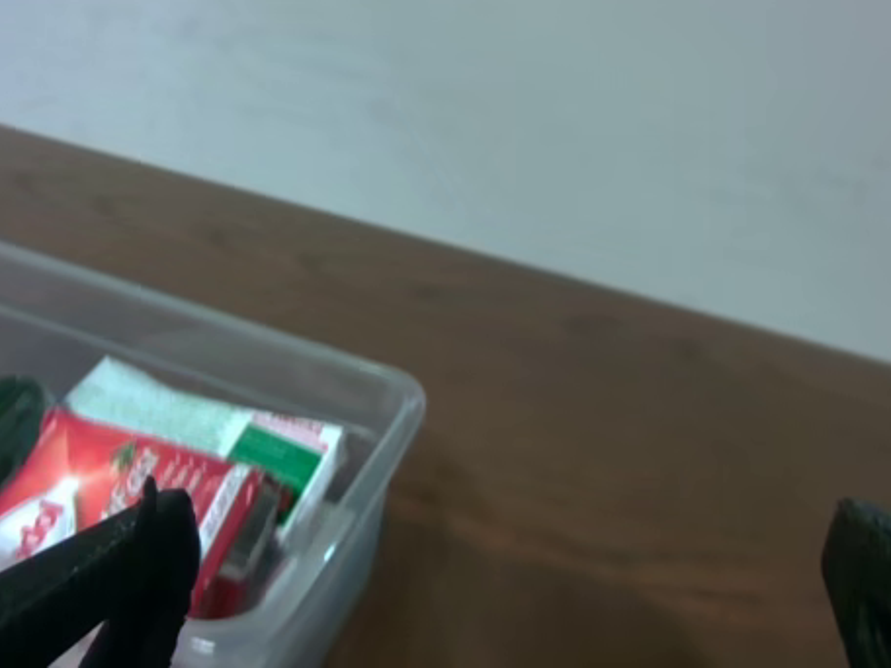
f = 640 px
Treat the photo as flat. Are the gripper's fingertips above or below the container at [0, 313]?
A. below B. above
A
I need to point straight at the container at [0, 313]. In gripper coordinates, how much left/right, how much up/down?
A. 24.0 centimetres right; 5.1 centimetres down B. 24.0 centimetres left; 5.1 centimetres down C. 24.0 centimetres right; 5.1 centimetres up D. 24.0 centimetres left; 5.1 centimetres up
B
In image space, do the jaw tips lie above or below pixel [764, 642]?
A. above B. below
A
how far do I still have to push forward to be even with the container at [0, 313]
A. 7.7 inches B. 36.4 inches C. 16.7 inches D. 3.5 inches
A
